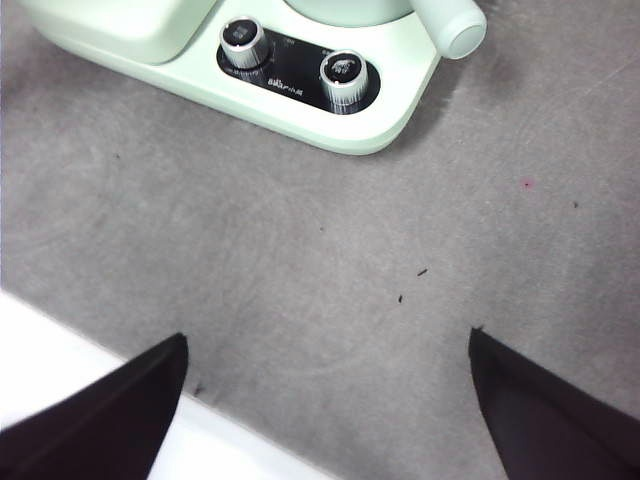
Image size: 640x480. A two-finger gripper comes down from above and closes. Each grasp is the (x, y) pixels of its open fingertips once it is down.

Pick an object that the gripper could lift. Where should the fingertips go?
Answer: [[308, 88], [381, 75]]

